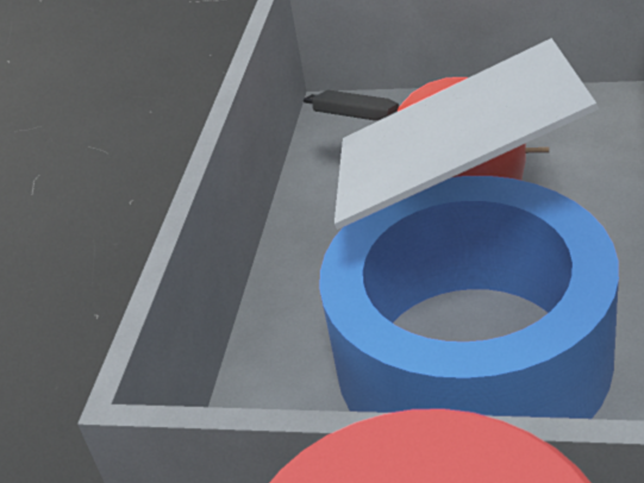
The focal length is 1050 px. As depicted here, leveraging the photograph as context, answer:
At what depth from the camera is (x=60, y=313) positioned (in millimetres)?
471

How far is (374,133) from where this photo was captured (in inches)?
16.95

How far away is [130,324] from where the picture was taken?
34.8 cm

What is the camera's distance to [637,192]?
1.551 ft

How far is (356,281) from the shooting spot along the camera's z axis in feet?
1.259

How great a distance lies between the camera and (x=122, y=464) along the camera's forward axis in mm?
328

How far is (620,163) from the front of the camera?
49.0 centimetres

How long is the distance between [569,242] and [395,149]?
74mm

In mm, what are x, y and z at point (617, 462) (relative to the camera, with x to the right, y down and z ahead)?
(82, 61, 289)

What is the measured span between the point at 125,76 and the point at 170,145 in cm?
8.6

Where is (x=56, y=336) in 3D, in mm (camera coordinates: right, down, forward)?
(-116, 41, 460)

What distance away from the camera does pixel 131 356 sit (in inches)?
13.30

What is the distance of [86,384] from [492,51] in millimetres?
266

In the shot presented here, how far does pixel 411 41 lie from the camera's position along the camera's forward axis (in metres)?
0.545

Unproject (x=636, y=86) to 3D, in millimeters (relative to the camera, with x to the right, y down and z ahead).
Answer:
(162, -80, 536)
